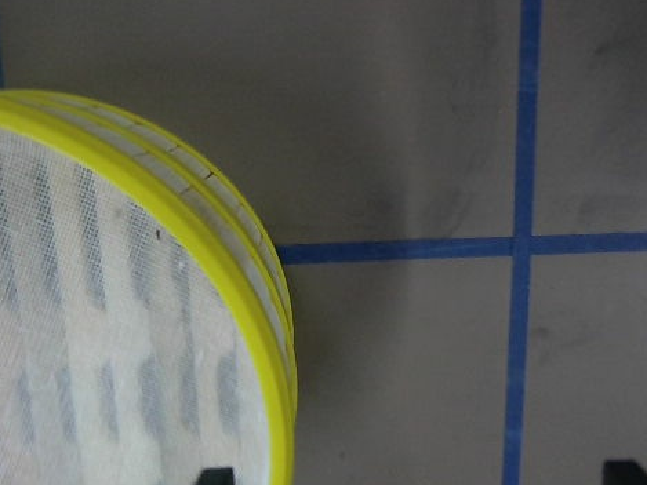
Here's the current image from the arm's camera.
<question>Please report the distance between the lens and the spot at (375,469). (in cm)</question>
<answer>Looks like 33.4 centimeters.</answer>
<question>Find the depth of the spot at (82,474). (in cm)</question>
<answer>Close to 23.2 centimeters.</answer>
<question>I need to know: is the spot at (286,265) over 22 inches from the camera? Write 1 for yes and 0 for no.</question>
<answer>0</answer>
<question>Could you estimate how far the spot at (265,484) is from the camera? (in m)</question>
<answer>Close to 0.205 meters.</answer>
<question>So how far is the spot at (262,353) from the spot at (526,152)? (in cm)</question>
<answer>The distance is about 18.2 centimeters.</answer>
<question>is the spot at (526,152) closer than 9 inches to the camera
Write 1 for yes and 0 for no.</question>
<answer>0</answer>
